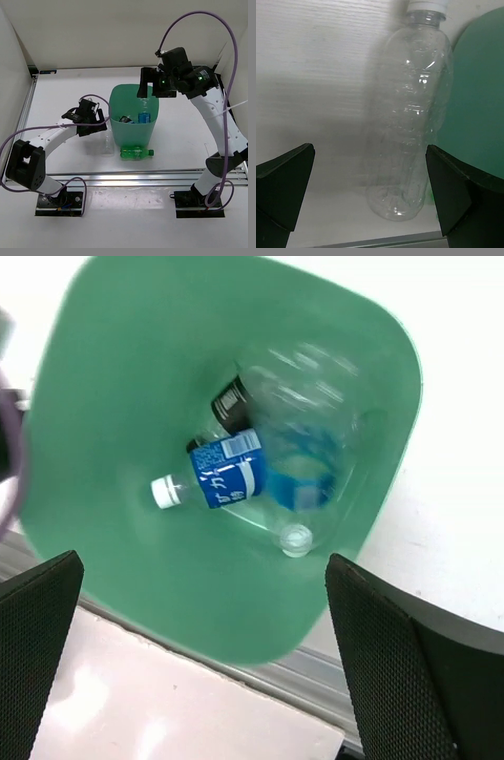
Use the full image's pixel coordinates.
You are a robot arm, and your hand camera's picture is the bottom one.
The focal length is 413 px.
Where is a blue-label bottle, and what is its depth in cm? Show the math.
Location: (221, 479)
Edges: (154, 496), (264, 459)
Apparent span = sqrt((264 - 154)**2 + (496 - 459)**2) = 116 px
Real span ~ 11.2 cm
Distance = focal length * real span / apparent span = 413 * 11.2 / 116 = 39.9 cm
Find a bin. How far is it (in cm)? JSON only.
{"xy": [115, 382], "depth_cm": 30.6}
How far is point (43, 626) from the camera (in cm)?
11.9
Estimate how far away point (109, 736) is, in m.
0.596
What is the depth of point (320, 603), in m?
0.219
